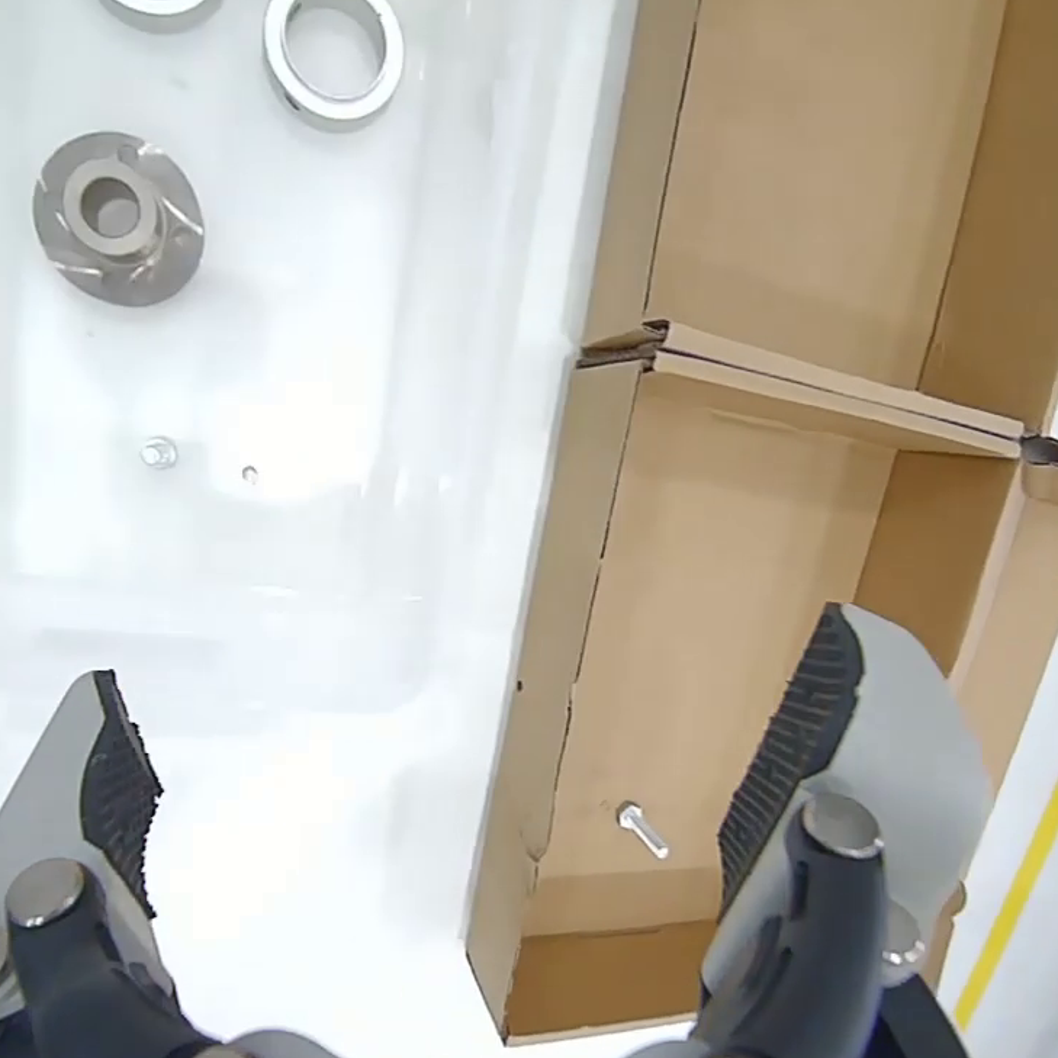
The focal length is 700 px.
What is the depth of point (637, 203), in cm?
25.8
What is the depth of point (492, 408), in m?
0.31
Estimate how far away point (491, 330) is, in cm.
29.7
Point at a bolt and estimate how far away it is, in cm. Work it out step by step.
Position in the image: (640, 827)
Endpoints: (618, 806), (668, 855)
Size in pixels = √((668 - 618)² + (855 - 806)²) = 70 px
Real size ≈ 4.1 cm
Distance = focal length × real size / size in pixels = 700 × 4.1 / 70 = 41.0 cm
